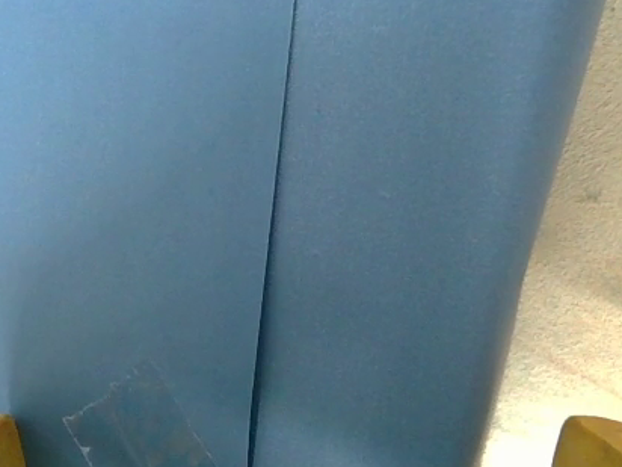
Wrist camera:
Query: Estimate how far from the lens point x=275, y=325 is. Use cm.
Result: 8.4
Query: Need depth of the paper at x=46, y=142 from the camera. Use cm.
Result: 8.5
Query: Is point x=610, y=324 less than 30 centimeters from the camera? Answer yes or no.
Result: Yes
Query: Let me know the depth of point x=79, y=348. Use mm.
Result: 91
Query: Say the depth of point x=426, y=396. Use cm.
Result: 8.1
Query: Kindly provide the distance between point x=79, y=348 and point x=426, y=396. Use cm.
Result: 5.3
